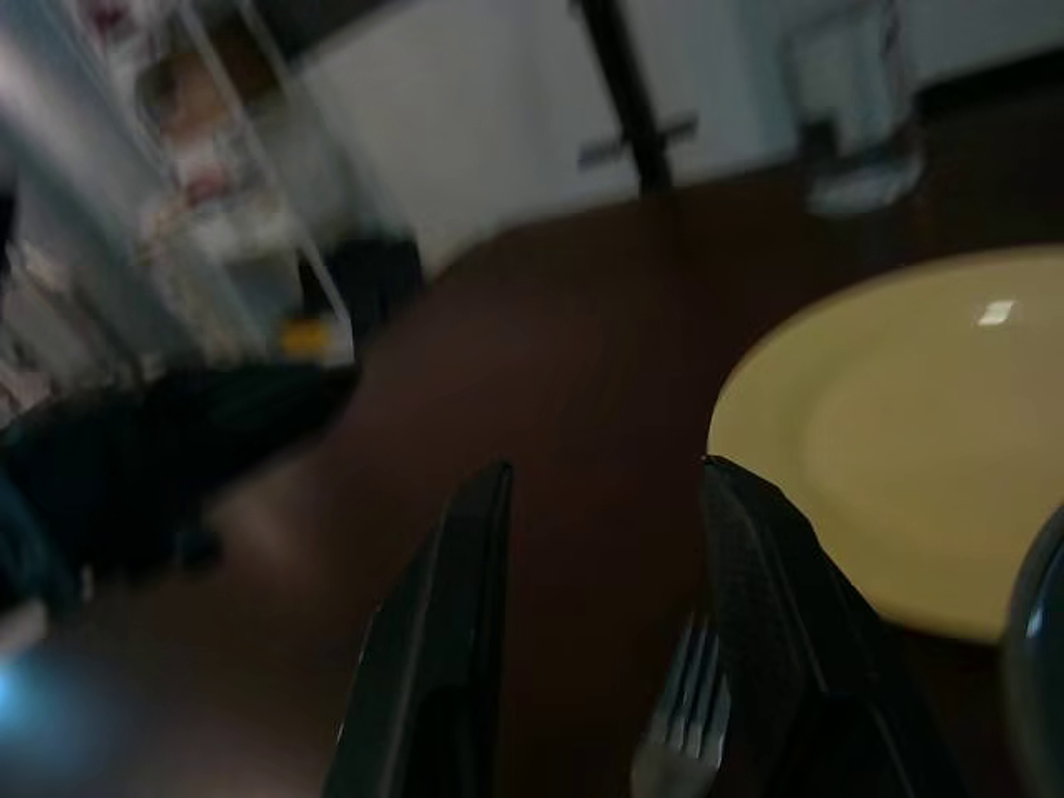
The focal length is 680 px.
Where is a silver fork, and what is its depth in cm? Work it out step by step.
Pixel: (682, 748)
Edge pixels: (656, 704), (725, 731)
Size in pixels = √((725 − 656)² + (731 − 704)²) = 74 px
Real size ≈ 2.2 cm
Depth = focal length × real size ÷ size in pixels = 680 × 2.2 ÷ 74 = 20.2 cm
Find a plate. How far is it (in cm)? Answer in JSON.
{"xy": [900, 408], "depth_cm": 27.2}
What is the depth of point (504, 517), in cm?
9.3
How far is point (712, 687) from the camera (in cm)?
20.6
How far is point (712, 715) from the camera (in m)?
0.198
